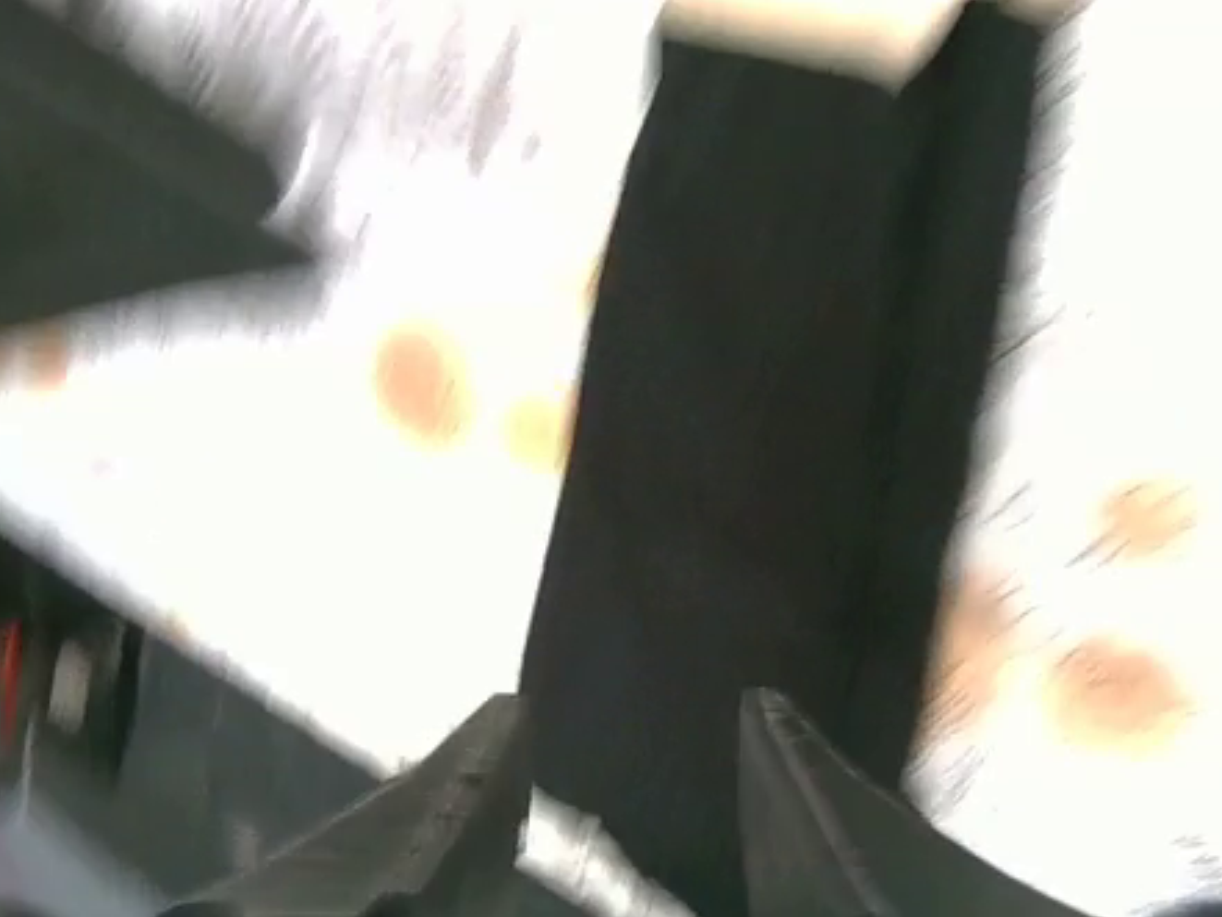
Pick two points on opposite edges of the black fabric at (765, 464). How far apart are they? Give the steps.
Actual size ≈ 19.6 cm
Endpoints: (678, 897), (843, 79)
Size in the image = √((843 − 678)² + (897 − 79)²) = 834 px
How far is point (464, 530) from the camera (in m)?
0.29
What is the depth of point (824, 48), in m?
0.22
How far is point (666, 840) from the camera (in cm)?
27.9
